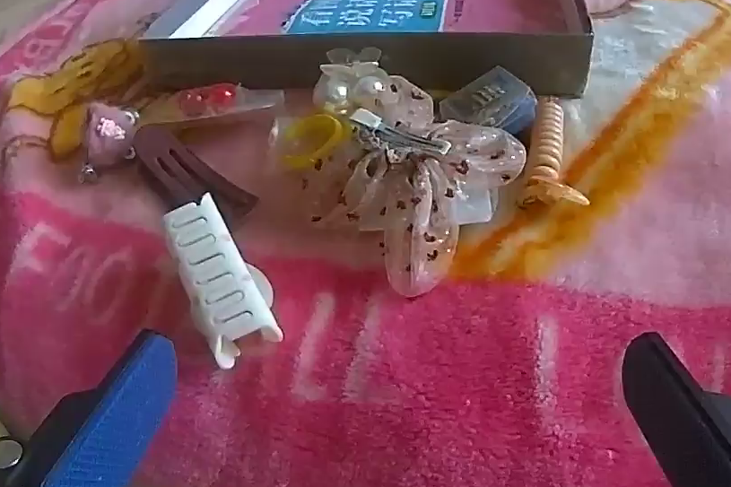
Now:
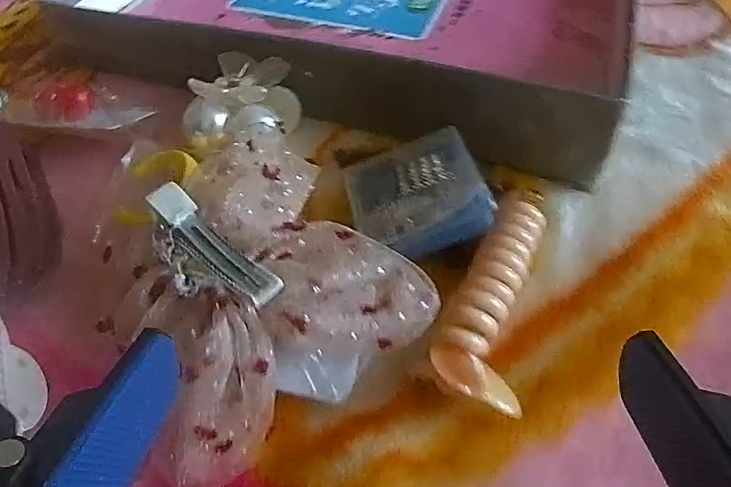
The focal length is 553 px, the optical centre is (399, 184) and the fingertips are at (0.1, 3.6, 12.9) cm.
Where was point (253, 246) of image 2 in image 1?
[421, 134]
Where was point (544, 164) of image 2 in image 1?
[548, 87]
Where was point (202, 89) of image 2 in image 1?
[331, 70]
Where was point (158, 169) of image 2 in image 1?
[310, 127]
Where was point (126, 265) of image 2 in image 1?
[340, 165]
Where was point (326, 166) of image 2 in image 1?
[431, 98]
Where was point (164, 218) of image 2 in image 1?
[366, 125]
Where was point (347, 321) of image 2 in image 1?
[485, 164]
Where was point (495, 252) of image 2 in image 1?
[545, 126]
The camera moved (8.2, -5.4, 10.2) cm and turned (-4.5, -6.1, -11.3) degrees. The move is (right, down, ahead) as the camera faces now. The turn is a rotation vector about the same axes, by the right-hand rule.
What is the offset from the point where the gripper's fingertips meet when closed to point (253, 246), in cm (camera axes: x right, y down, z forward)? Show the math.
In image 1: (421, 134)
Lens distortion: small
With the camera's turn undone = (421, 134) rotated by (4.5, 6.1, 11.3) degrees = (495, 101)
Disparity in x = 495 - 253 = 242 px
Pixels from centre = 495 - 399 = 96 px
Depth = (focal length * move right - pixels from centre * move ahead) / disparity = (553 * 8.2 - 96 * 10.2) / 242 = (4534.6 - 979.2) / 242 = 3555.4 / 242 = 14.7 cm
Right of the camera = (x - centre x) * depth / focal length = (253 - 399) * 14.7 / 553 = -3.9 cm
Down from the camera = (y - centre y) * depth / focal length = (246 - 184) * 14.7 / 553 = 1.6 cm
Offset = (right, down, depth) - fingertips = (-3.9, 1.6, 14.7) - (0.1, 3.6, 12.9) = (-4.0, -2.0, 1.8) cm
If I closed now, would that point be between the fingertips? no
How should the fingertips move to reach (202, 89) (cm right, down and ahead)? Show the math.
In image 1: (331, 70)
Lens distortion: small
With the camera's turn undone = (331, 70) rotated by (4.5, 6.1, 11.3) degrees = (417, 19)
Disparity in x = 417 - 202 = 215 px
Pixels from centre = 417 - 399 = 18 px
Depth = (focal length * move right - pixels from centre * move ahead) / disparity = (553 * 8.2 - 18 * 10.2) / 215 = (4534.6 - 183.6) / 215 = 4351 / 215 = 20.2 cm
Right of the camera: about -7.6 cm
Down from the camera: about -3.7 cm
Offset = (right, down, depth) - fingertips = (-7.6, -3.7, 20.2) - (0.1, 3.6, 12.9) = (-7.7, -7.3, 7.3) cm
If I closed now, would that point be between the fingertips? no
